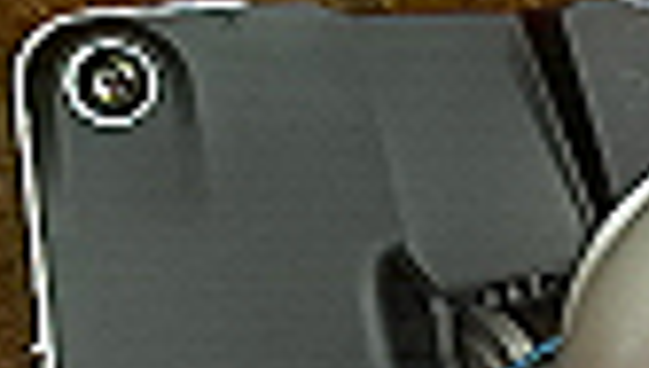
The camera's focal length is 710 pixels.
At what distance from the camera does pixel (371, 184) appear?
I'd estimate 490 millimeters.
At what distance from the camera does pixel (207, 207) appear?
I'd estimate 468 millimeters.
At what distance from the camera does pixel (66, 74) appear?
I'd estimate 467 millimeters.
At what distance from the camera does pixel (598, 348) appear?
I'd estimate 120 millimeters.
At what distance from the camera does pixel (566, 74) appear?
I'd estimate 590 millimeters.
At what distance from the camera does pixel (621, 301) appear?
I'd estimate 122 millimeters.
